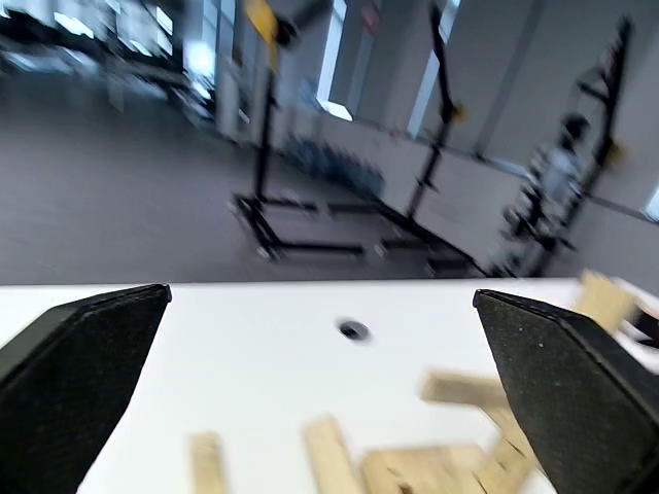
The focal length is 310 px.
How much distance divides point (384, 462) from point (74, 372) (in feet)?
1.00

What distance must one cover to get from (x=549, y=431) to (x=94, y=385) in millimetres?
96

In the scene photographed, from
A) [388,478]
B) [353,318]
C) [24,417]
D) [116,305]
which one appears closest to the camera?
[24,417]

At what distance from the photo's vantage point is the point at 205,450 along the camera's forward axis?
27.3 centimetres

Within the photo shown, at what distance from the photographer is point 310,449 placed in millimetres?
292

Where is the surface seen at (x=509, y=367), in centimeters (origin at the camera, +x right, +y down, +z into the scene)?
(4.6, 2.5, 8.1)

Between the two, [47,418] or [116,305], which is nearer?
[47,418]

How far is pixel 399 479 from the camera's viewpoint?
0.941 feet

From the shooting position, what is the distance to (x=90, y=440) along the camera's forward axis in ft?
0.21

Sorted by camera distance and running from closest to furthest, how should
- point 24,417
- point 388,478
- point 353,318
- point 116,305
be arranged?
point 24,417 → point 116,305 → point 388,478 → point 353,318

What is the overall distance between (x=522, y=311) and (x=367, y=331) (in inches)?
17.42

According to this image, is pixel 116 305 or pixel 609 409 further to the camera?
pixel 116 305

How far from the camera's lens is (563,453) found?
0.06m

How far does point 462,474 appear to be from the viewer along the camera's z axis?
0.30 metres

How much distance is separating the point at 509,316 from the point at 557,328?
0.053ft

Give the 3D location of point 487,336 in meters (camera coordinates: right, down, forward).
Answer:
(0.046, 0.019, 0.092)

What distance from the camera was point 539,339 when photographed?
0.228 ft

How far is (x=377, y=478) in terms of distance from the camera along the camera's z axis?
0.29 m

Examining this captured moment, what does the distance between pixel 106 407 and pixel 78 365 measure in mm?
14

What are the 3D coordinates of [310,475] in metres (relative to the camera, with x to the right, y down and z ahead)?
(-0.017, 0.192, 0.292)

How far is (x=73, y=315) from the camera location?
6.3cm
